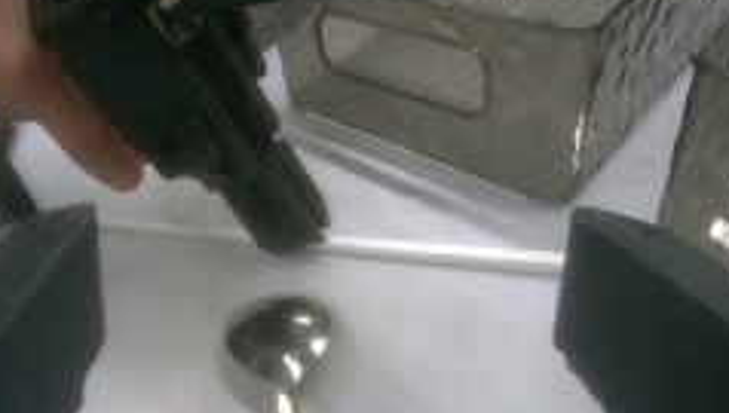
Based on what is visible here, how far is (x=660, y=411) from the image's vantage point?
3.37 inches

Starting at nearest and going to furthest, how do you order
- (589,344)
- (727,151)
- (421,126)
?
(589,344), (727,151), (421,126)

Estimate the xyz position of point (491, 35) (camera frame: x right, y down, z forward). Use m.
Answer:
(0.043, -0.060, 0.239)

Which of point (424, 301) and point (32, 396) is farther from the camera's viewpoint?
point (424, 301)

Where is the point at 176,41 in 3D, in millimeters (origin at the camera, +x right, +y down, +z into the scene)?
(-55, -49, 190)

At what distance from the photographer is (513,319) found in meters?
0.234

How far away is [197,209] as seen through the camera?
28.7cm

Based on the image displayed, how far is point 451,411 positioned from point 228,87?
0.428ft

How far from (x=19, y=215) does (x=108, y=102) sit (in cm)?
13.1

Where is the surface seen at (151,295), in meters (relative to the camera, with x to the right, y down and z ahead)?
(-0.083, 0.035, 0.252)

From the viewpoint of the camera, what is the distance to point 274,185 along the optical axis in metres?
0.237

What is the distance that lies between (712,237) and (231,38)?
171mm

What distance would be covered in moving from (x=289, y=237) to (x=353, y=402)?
0.067m

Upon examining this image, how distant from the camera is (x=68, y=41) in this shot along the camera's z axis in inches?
6.91

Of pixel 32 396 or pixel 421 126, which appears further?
pixel 421 126

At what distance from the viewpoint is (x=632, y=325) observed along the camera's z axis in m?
0.090

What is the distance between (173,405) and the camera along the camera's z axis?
21.5cm

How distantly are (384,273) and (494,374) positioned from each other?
0.184 ft

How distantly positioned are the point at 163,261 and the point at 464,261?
0.119 m

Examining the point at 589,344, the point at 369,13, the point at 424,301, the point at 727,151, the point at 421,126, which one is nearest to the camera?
the point at 589,344

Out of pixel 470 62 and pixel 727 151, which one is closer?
pixel 727 151

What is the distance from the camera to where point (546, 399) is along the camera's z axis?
21.1 cm

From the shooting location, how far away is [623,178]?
0.282 metres
